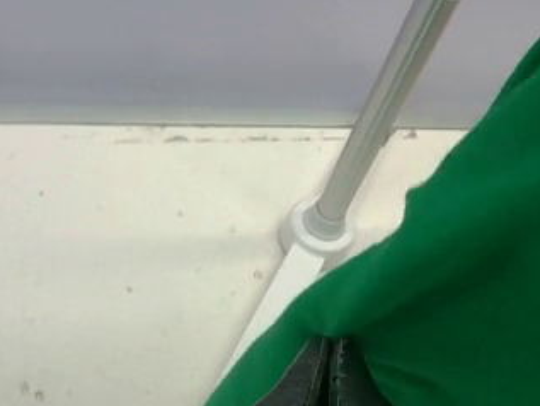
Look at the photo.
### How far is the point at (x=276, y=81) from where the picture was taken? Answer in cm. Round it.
Maybe 65 centimeters.

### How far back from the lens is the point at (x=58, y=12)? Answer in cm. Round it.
Around 57 centimeters.

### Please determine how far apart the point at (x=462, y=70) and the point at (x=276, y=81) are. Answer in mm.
I get 190 millimeters.

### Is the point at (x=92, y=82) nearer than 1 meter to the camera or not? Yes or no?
Yes

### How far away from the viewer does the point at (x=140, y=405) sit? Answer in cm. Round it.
About 46 centimeters.

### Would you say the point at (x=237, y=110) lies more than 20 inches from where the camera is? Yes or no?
Yes

